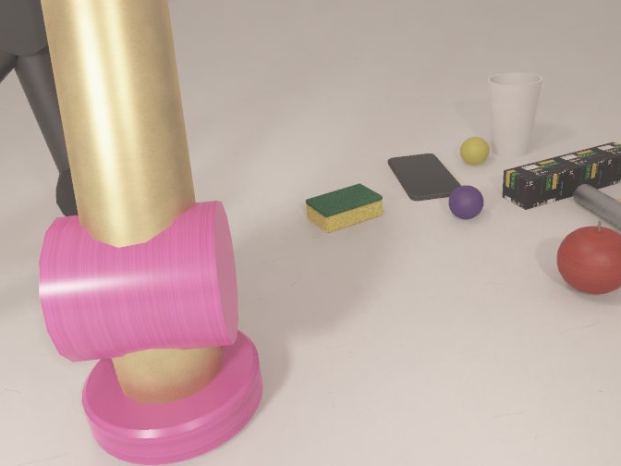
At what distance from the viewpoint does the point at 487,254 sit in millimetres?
677

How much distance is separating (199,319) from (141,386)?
8.6 centimetres

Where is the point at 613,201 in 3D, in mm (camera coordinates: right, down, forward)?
(357, -38, 709)

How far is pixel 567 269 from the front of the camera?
57.7 cm

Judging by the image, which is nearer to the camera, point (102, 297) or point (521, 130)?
point (102, 297)

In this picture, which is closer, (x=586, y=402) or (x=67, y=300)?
(x=67, y=300)

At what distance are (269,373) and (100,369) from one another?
141 mm

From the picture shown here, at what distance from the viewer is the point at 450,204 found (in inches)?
29.47

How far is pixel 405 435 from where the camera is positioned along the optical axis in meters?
0.454

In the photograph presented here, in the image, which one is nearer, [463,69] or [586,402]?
[586,402]

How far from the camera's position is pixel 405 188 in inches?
33.32

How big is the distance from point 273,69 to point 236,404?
52.48 inches

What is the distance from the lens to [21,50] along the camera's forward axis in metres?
0.528

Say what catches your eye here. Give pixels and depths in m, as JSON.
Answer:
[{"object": "sponge", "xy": [344, 207], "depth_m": 0.755}, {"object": "ball", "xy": [466, 202], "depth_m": 0.732}, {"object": "phone", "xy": [423, 177], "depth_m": 0.871}]

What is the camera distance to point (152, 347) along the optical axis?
43.0 cm

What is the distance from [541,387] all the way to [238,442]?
9.60 inches

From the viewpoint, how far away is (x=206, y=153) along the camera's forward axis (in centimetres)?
107.5

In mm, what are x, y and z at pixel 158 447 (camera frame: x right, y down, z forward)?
(-110, 154, 437)
